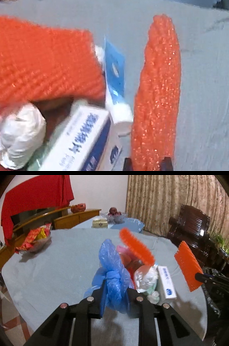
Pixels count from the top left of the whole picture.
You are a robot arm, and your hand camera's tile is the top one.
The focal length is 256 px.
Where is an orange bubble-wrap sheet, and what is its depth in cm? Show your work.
Position in the image: (157, 116)
Edges: (134, 122), (175, 126)
Apparent span = √((175 − 134)² + (126 − 122)²) = 41 px
Physical span ≈ 2.1 cm
Depth = focal length × physical span ÷ apparent span = 256 × 2.1 ÷ 41 = 13.1 cm
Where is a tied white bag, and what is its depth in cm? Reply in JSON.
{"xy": [22, 137], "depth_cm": 18.0}
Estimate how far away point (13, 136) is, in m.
0.177
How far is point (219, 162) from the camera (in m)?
0.227
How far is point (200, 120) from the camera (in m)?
0.272
